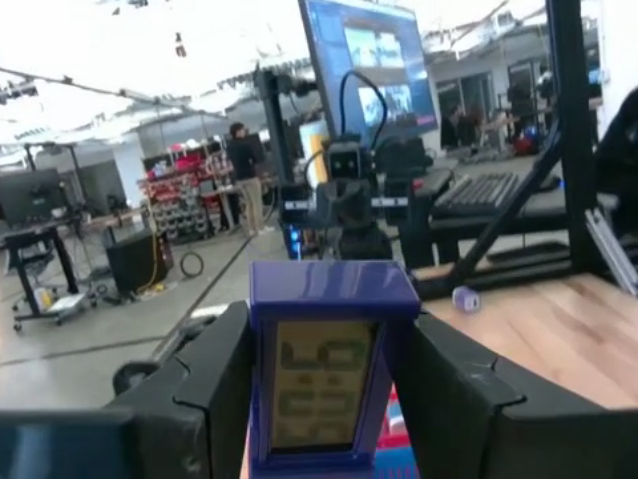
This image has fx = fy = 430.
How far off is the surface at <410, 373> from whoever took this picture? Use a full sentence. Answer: The distance between the lens and the surface at <410, 373> is 8.9 cm.
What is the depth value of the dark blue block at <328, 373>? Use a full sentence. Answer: The dark blue block at <328, 373> appears at a camera distance of 9.8 cm.
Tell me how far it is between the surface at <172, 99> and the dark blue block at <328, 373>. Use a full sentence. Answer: distance from the surface at <172, 99> to the dark blue block at <328, 373> is roughly 543.4 cm
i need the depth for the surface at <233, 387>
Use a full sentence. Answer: The surface at <233, 387> has a depth from the camera of 7.1 cm.
